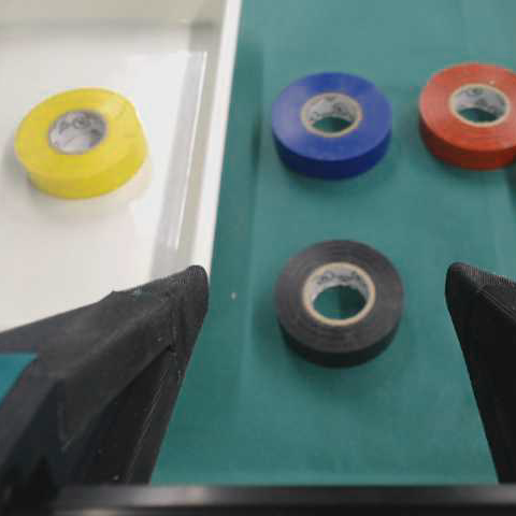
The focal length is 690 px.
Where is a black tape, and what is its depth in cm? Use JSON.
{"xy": [341, 343], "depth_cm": 33.6}
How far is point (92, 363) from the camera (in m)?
0.101
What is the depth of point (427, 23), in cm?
48.9
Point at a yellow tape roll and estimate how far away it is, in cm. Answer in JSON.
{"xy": [81, 145], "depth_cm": 41.5}
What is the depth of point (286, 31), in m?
0.488
